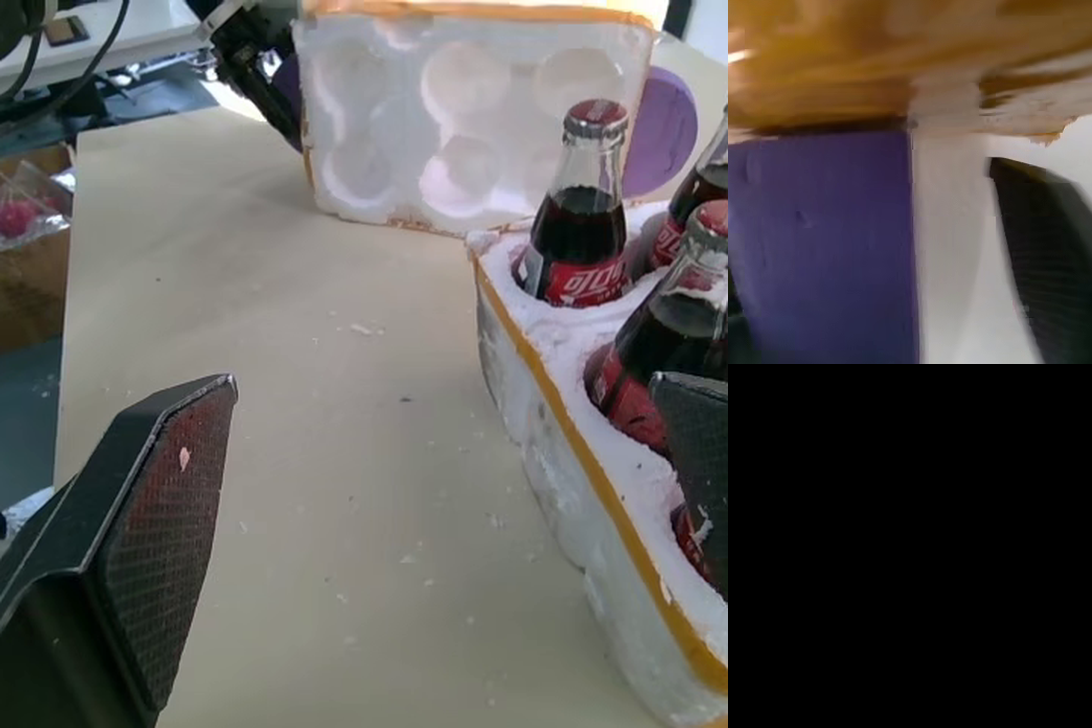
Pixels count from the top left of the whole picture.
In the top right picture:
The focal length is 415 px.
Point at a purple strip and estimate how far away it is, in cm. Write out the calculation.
Pixel: (820, 248)
Endpoints: (730, 265), (913, 256)
Size in the image = sqrt((913 - 730)^2 + (265 - 256)^2) = 183 px
Real size: about 2.8 cm
Distance = focal length * real size / size in the image = 415 * 2.8 / 183 = 6.3 cm
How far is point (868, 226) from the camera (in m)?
0.061
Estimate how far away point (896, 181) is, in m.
0.062
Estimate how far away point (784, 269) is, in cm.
6.2
